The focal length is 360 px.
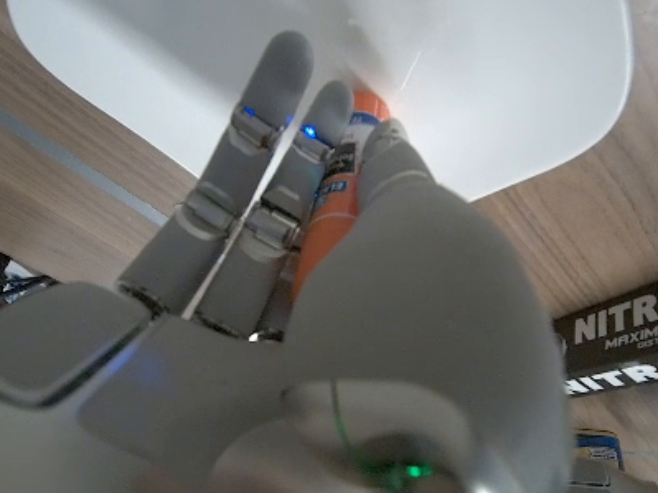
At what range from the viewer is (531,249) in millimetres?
233

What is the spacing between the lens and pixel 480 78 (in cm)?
14.2

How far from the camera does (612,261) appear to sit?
223mm

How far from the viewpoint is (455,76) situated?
145 millimetres

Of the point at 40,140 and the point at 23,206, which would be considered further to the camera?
the point at 23,206

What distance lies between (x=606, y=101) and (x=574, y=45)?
0.94 inches

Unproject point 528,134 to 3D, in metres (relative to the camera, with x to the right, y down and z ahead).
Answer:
(0.084, -0.043, 0.151)

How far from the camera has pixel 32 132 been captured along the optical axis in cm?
25.9

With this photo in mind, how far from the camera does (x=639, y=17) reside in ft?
0.429

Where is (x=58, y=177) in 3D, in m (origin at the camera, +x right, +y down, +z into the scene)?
(-0.210, -0.049, 0.294)

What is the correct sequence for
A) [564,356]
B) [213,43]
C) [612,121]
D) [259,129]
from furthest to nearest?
[564,356]
[213,43]
[612,121]
[259,129]

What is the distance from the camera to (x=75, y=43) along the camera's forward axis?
170 mm

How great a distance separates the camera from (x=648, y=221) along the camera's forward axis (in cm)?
19.4

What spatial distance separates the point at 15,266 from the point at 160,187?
1.390 ft

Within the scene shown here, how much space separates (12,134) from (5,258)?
0.289 metres

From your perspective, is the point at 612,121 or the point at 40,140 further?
the point at 40,140

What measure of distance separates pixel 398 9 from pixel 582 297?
0.750 ft
